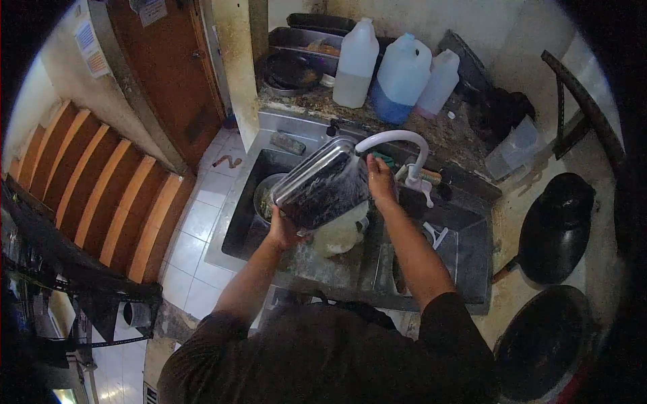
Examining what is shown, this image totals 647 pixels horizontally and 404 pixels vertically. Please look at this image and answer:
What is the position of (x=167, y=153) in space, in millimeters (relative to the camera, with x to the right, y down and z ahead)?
(-1190, -445, 1311)

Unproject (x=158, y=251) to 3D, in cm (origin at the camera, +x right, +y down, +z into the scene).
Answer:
(-124.3, 34.0, 126.1)

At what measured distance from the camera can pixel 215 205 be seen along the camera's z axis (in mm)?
1589

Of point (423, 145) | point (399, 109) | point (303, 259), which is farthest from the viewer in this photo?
point (303, 259)

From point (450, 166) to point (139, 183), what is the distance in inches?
75.87

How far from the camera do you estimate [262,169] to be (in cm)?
81.4

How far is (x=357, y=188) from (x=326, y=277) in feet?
1.530

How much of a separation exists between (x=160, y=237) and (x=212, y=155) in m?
0.847

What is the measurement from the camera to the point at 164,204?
1316 mm

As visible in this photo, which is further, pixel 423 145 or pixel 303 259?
pixel 303 259

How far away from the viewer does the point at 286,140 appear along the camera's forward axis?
2.466 ft

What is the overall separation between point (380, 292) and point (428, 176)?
1.609 feet

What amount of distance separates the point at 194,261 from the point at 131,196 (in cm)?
72.6

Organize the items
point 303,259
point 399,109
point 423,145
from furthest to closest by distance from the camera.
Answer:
point 303,259 > point 399,109 > point 423,145

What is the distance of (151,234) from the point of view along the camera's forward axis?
1.220 meters

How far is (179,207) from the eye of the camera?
144.3 cm

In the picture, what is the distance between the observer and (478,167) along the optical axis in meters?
0.677

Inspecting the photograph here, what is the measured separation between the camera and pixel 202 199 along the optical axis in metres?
1.562

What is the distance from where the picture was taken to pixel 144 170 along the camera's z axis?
3.840 feet

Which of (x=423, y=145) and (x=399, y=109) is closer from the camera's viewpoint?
(x=423, y=145)

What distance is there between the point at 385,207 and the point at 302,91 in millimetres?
516

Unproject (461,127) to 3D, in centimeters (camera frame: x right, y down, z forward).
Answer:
(68.9, -38.5, 73.9)
